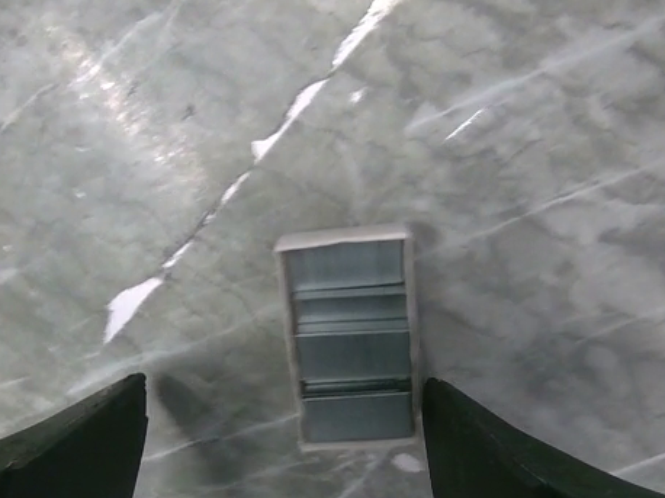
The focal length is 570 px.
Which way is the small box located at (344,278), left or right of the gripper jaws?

right

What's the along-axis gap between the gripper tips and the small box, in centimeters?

1.5

